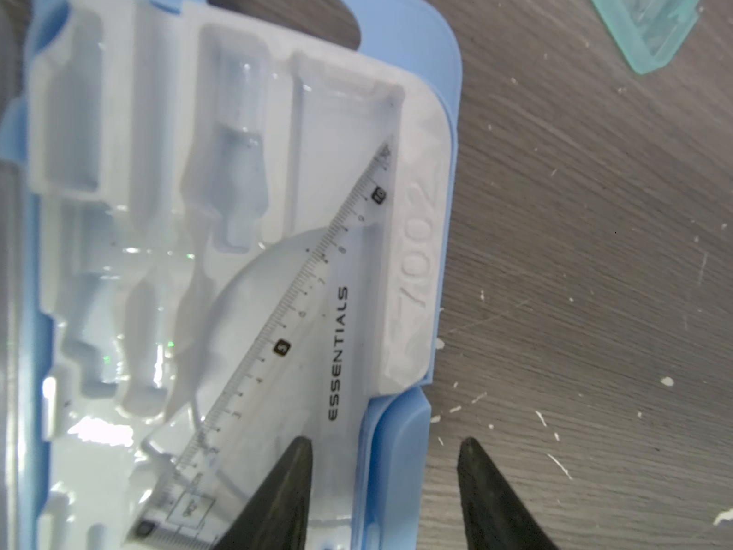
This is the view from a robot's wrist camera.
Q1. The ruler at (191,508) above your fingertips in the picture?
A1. No

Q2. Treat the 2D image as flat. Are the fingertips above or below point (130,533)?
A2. Above

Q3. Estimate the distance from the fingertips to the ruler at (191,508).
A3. Roughly 6 centimeters

